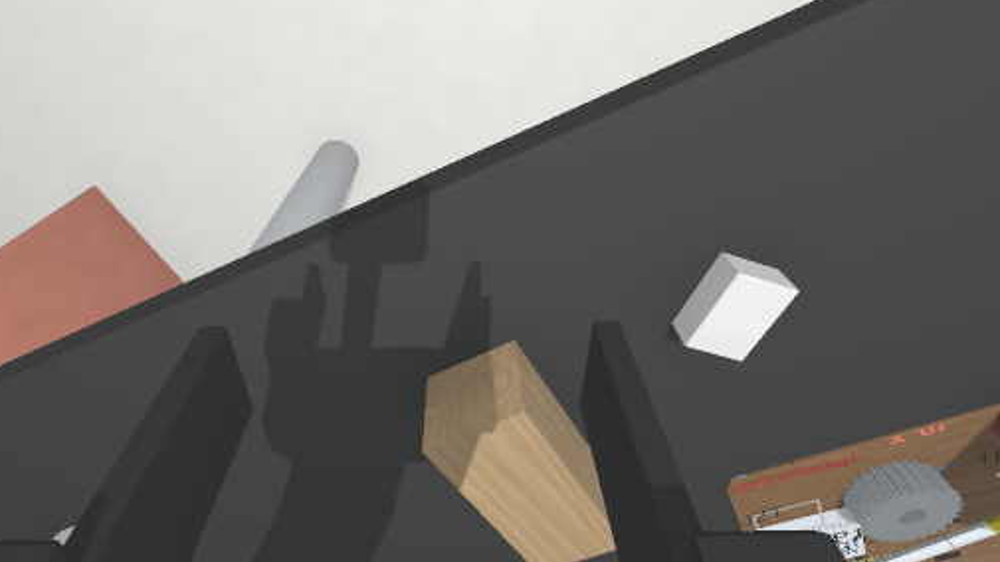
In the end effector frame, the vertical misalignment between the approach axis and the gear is 0.23 m down.
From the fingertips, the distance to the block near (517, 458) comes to 0.17 m.
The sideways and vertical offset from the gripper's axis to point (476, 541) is 0.02 m to the right and 0.31 m down.
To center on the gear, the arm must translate right.
